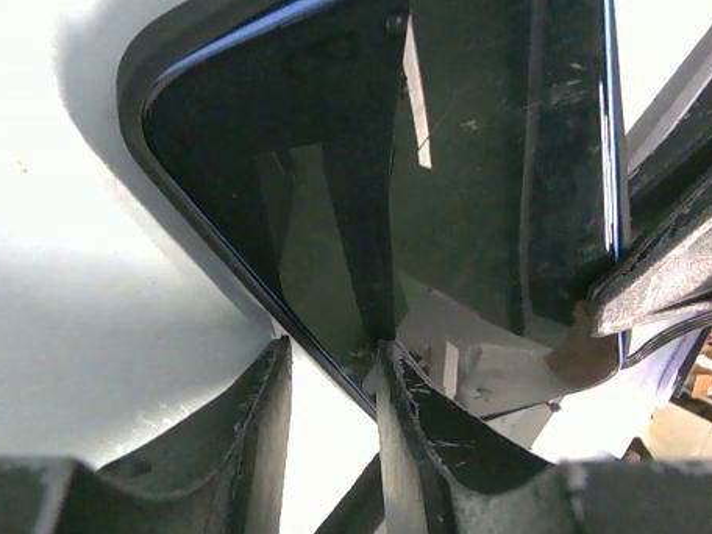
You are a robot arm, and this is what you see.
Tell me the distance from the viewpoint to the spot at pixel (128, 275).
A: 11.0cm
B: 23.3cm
A
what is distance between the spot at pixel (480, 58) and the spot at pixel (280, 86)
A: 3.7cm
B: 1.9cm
A
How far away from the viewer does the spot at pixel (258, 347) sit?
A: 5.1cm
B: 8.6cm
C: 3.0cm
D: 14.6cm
D
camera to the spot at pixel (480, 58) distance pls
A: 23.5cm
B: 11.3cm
B
